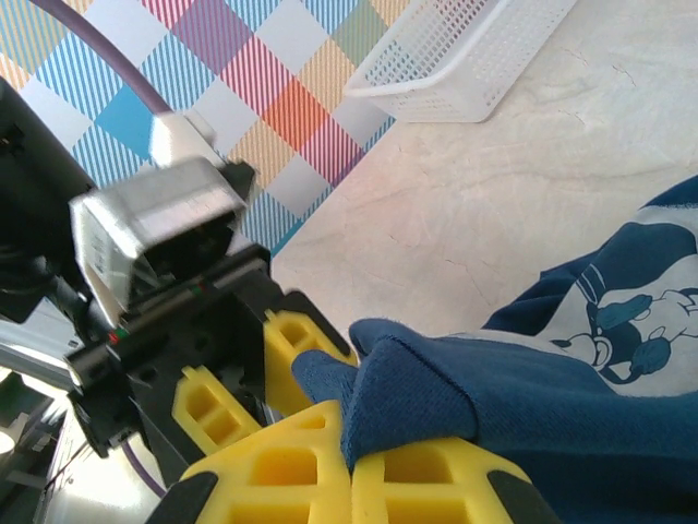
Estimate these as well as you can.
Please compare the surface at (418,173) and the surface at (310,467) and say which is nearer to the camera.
surface at (310,467)
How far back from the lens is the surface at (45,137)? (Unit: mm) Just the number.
177
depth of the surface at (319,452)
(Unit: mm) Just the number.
70
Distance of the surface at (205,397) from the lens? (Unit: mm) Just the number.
154
